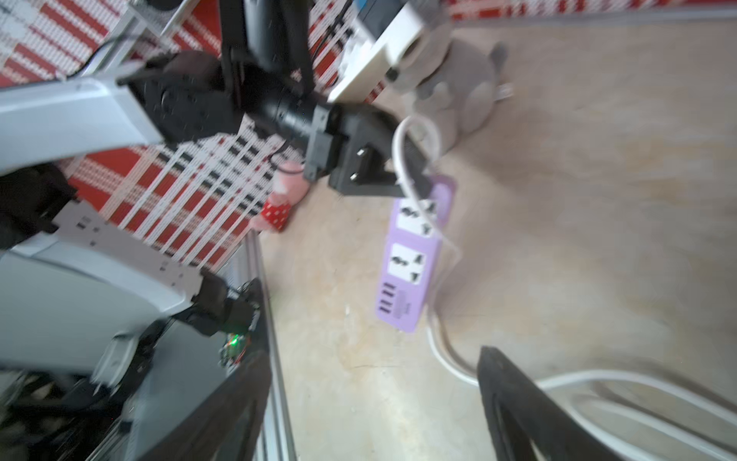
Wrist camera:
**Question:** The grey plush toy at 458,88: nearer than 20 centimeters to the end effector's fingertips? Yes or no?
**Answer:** no

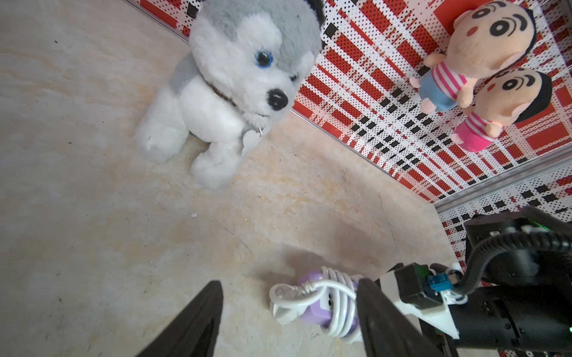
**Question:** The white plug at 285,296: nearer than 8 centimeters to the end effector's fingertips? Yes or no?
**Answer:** no

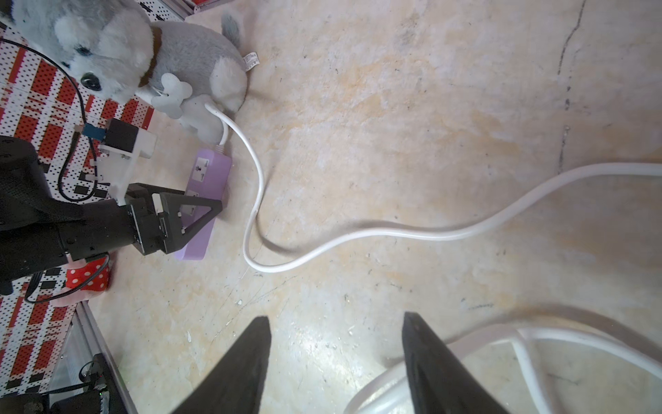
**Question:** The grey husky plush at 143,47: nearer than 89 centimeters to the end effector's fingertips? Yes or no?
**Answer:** yes

